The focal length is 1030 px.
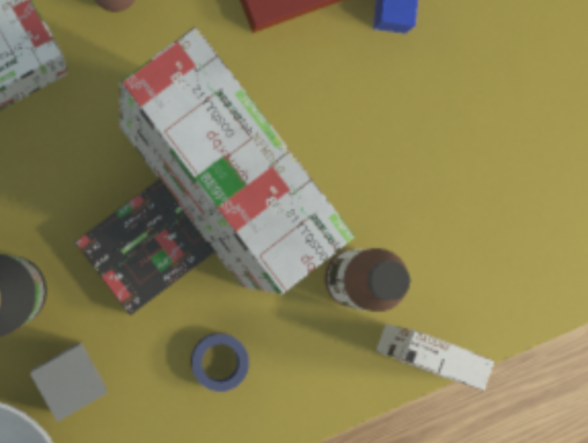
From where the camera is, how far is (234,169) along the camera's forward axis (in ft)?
2.192

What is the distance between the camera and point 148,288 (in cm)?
84.3

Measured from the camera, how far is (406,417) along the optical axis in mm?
1754

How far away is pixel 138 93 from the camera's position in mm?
660

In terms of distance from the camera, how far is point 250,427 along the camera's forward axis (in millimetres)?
881

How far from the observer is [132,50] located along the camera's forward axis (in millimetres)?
878

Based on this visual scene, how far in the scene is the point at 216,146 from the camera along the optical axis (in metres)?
0.667
